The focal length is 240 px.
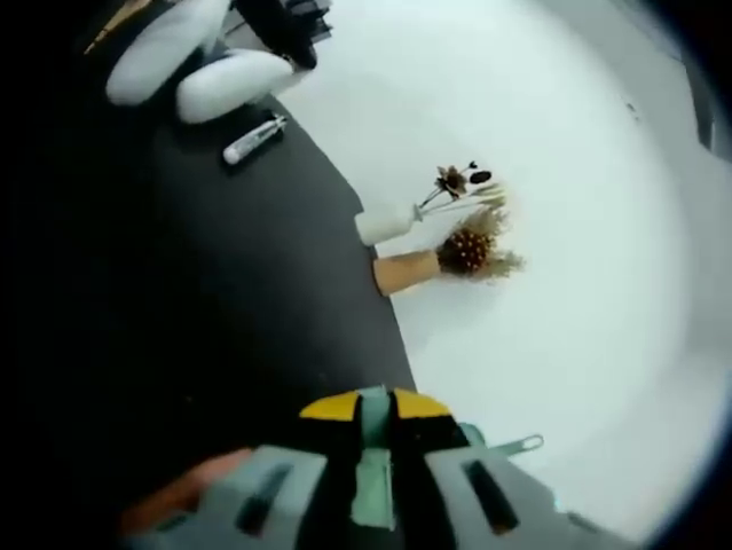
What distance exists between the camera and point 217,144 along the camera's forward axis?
0.116 metres

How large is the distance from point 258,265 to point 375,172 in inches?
24.50

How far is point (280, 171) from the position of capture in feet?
0.665

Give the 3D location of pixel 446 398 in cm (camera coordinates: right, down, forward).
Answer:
(24.2, 37.7, 64.0)

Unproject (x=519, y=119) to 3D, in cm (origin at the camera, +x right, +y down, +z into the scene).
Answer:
(51.5, -53.5, 57.0)

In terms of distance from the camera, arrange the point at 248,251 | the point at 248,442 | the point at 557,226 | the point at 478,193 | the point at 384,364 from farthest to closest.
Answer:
the point at 557,226
the point at 478,193
the point at 384,364
the point at 248,251
the point at 248,442

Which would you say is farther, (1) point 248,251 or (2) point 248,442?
(1) point 248,251

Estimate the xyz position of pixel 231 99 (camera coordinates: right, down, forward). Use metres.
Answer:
(-0.082, -0.106, 0.099)

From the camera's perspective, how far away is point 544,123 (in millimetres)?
547

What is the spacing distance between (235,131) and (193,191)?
78 millimetres

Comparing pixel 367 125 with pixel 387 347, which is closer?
pixel 387 347

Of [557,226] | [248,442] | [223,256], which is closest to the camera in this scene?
[248,442]

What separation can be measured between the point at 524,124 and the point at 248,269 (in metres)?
0.902

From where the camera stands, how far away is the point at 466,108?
608 mm

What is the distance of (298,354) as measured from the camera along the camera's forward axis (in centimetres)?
15.5

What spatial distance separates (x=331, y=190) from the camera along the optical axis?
1.232ft

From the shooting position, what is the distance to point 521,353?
591 mm

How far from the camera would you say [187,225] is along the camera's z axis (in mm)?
89

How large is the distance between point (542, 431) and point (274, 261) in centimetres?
100.0

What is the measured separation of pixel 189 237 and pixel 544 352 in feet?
2.761

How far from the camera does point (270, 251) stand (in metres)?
0.159

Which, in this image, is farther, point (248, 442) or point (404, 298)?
point (404, 298)

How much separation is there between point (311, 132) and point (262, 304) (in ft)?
2.601
